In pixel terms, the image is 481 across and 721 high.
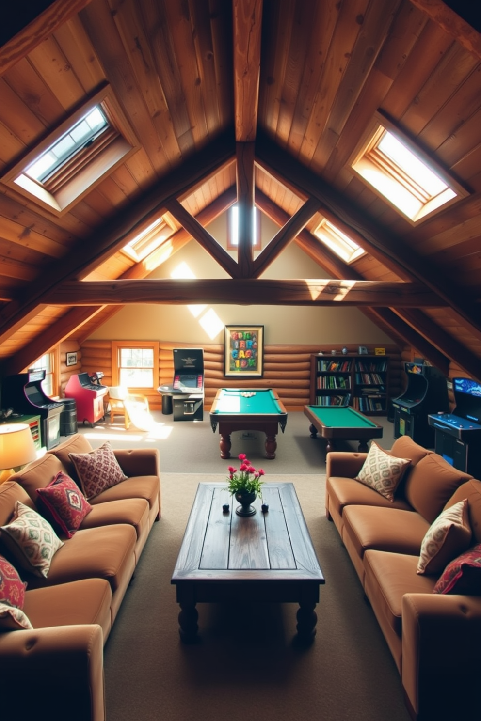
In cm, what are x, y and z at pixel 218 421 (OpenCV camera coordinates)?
(-31, 88, 562)

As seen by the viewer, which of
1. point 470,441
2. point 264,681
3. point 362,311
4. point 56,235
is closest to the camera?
point 264,681

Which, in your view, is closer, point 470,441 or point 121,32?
point 121,32

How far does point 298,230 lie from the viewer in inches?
200

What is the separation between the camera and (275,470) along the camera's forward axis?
5441 millimetres

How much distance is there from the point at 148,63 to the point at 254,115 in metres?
1.54

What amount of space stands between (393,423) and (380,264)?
3912 millimetres

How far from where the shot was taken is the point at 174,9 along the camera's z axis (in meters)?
2.65

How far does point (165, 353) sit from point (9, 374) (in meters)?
3.56

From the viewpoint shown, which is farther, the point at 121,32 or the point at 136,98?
the point at 136,98

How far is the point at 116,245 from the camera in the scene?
16.1ft

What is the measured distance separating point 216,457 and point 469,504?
12.7 feet

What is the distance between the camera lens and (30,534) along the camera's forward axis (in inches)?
96.0

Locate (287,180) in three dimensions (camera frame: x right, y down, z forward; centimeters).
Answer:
(60, -230, 500)

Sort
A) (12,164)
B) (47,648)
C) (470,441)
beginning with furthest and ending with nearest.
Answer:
1. (470,441)
2. (12,164)
3. (47,648)

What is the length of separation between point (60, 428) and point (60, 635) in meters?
5.96

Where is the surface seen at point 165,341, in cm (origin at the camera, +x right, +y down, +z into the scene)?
(-176, -44, 912)

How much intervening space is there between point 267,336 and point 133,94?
6353 mm

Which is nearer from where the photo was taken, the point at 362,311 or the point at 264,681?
the point at 264,681

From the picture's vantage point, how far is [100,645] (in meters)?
1.87

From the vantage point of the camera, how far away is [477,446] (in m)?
5.09

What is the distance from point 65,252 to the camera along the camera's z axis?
4742 mm

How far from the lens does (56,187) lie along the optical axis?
3775 millimetres
